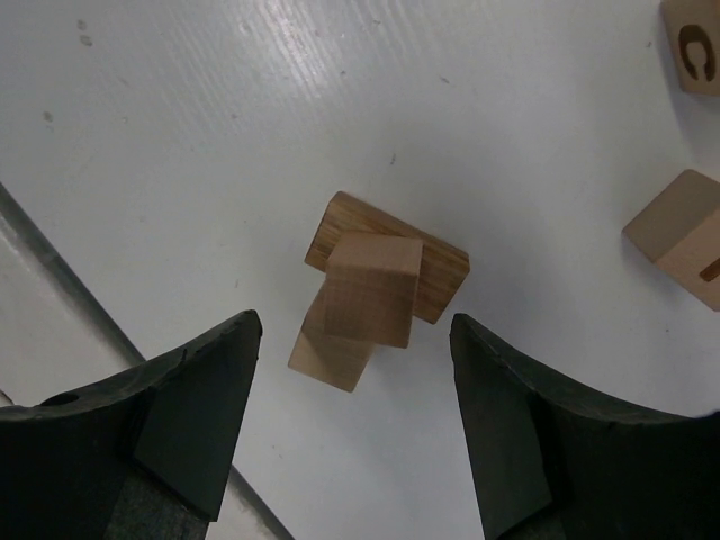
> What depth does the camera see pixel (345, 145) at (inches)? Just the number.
6.7
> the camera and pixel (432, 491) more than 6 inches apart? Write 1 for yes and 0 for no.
1
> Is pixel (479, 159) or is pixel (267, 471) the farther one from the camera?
pixel (267, 471)
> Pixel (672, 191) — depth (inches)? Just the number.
6.0
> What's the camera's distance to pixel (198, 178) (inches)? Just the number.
7.3
